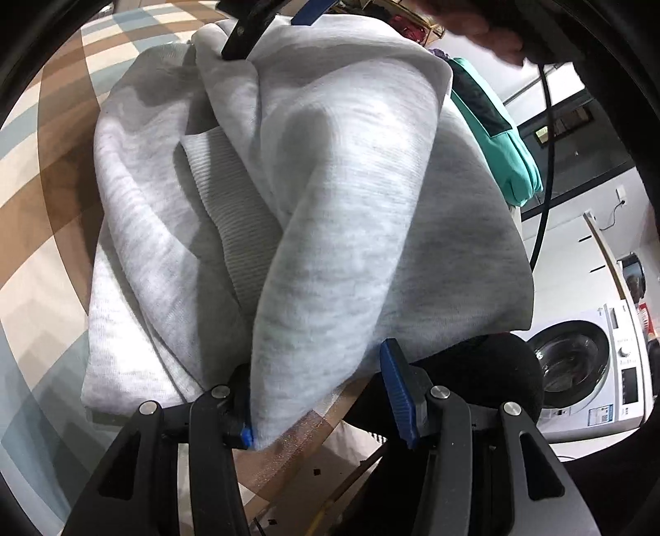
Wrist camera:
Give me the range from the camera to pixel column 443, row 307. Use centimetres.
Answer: 12.2 centimetres.
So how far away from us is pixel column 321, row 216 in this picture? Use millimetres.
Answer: 65 millimetres.
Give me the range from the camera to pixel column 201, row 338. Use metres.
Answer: 0.090 metres.
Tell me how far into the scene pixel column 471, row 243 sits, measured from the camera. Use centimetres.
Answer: 12.2 centimetres.
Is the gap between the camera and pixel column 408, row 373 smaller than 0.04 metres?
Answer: No.
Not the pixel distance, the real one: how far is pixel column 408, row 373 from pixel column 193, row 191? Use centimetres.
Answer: 12.1 centimetres.
